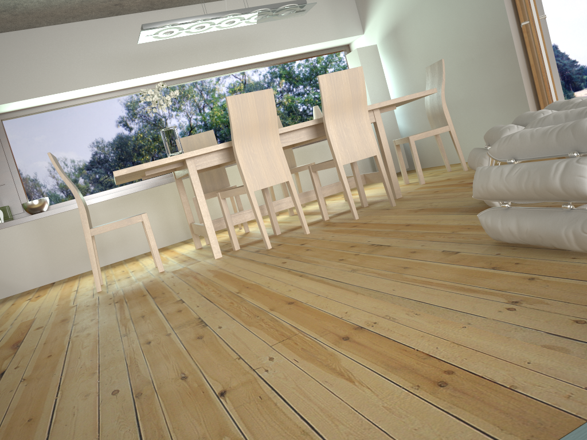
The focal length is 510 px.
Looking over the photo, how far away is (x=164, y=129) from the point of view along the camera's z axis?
12.6ft

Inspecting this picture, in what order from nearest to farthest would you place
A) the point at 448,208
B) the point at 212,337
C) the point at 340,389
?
the point at 340,389
the point at 212,337
the point at 448,208

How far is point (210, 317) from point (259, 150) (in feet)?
5.22

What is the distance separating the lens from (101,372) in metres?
1.73

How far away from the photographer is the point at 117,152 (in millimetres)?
5663

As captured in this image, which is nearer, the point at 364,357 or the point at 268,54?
the point at 364,357

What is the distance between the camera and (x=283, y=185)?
16.1 feet

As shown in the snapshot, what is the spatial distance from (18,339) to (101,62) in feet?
11.1

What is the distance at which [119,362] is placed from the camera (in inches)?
70.3

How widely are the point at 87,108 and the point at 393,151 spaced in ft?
11.4

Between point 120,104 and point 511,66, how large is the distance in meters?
4.04

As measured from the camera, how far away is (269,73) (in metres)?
6.35

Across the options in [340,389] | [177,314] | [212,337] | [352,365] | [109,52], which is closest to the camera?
[340,389]

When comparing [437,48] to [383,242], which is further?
[437,48]

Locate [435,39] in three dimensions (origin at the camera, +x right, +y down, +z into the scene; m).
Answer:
(1.47, -1.71, 5.25)

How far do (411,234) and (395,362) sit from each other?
141cm

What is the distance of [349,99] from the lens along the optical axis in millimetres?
3547

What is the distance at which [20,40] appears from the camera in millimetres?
4949

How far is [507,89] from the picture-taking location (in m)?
4.60

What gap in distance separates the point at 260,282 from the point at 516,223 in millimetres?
1183

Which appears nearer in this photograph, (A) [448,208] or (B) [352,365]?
(B) [352,365]

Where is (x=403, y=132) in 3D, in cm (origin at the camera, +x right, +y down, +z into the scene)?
(134, -88, 621)

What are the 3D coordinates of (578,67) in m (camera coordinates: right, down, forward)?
(10.08, -4.87, 18.00)
